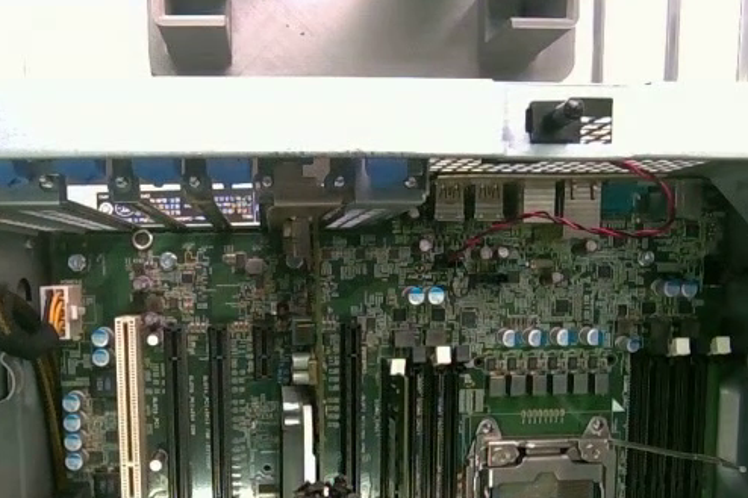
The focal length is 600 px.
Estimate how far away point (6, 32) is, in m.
0.280
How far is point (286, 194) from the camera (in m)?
0.169
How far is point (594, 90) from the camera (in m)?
0.131
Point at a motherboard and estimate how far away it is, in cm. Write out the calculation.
Location: (441, 374)
Endpoints: (60, 376), (630, 391)
Size in pixels = √((630 - 60)² + (391 - 376)²) = 570 px
Physical size ≈ 27.5 cm
Distance = focal length × physical size / size in pixels = 600 × 27.5 / 570 = 28.9 cm
